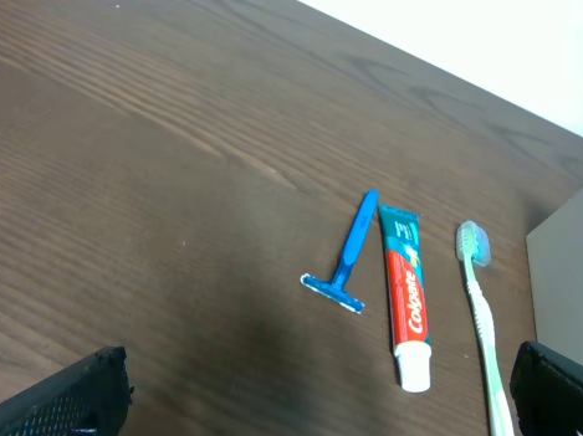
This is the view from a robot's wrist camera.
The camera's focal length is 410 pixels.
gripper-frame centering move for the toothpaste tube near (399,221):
6.8 cm to the right / 6.5 cm down.
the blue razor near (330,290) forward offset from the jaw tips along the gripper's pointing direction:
14.5 cm.
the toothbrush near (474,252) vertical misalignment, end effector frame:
9.1 cm down.
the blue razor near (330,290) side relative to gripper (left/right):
Right.
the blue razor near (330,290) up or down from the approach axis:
Down.
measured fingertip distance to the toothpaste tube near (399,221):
23.4 cm.
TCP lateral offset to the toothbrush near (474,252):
13.0 cm to the right.
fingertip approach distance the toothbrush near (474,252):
21.1 cm.
